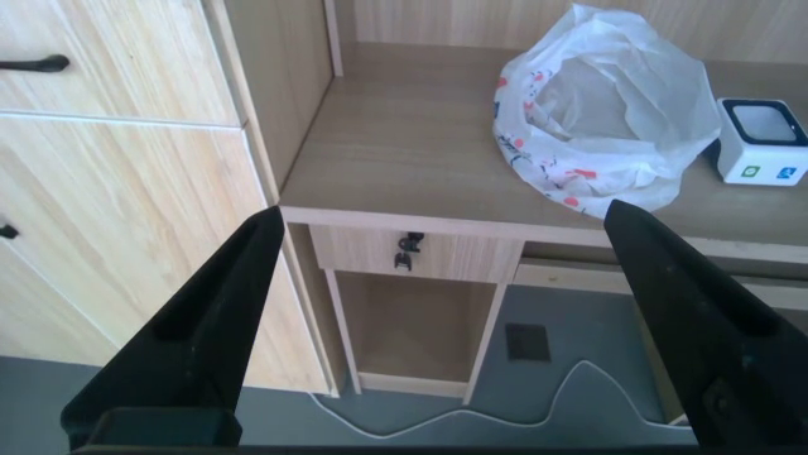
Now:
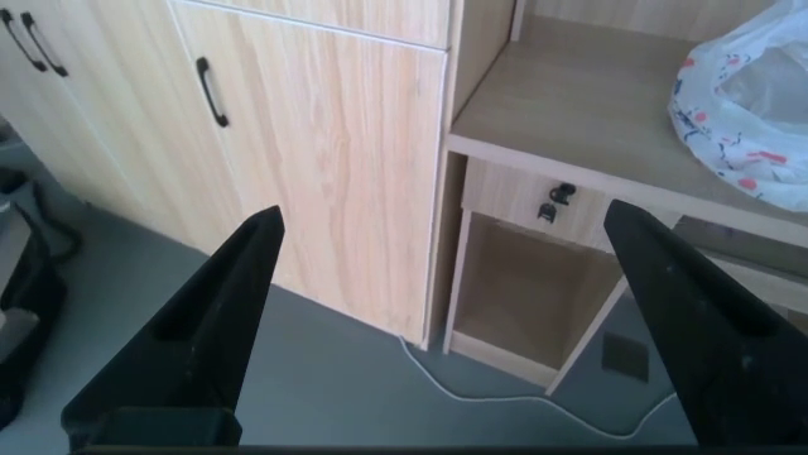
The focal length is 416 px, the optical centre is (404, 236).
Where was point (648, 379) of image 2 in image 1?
[550, 358]
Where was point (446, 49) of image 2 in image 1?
[241, 125]
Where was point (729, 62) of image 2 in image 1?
[535, 79]
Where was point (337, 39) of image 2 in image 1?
[112, 130]
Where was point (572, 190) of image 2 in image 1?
[420, 236]
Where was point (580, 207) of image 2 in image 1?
[433, 251]
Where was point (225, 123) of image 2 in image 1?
[13, 233]
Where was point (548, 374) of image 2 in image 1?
[460, 387]
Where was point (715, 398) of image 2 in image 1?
on the gripper
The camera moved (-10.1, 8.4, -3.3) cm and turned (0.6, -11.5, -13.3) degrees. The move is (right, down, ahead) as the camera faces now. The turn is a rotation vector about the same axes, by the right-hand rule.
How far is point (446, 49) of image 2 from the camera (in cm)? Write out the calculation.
Match in image 1: (241, 125)
Lens distortion: small
Without the rotation = (241, 125) rotated by (-0.6, 11.5, 13.3) degrees = (358, 112)
Parallax in x = 358 - 446 = -88 px
Pixels from centre = 358 - 404 = -46 px
Depth = (focal length * move right - pixels from centre * move ahead) / parallax = (416 * (-10.1) - (-46) * (-3.3)) / (-88) = (-4201.6 - 151.8) / (-88) = -4353.4 / (-88) = 49.5 cm
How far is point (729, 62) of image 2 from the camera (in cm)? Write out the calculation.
Match in image 1: (535, 79)
Lens distortion: small
Without the rotation = (535, 79) rotated by (-0.6, 11.5, 13.3) degrees = (670, 116)
Parallax in x = 670 - 729 = -59 px
Pixels from centre = 670 - 404 = 266 px
Depth = (focal length * move right - pixels from centre * move ahead) / parallax = (416 * (-10.1) - 266 * (-3.3)) / (-59) = (-4201.6 - (-877.8)) / (-59) = -3323.8 / (-59) = 56.3 cm
